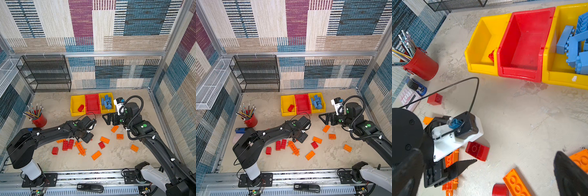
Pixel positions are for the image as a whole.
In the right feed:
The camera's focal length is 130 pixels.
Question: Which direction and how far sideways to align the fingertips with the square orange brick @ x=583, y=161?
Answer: right: 17.8 cm

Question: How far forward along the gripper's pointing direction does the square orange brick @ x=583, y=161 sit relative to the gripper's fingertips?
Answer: 10.3 cm

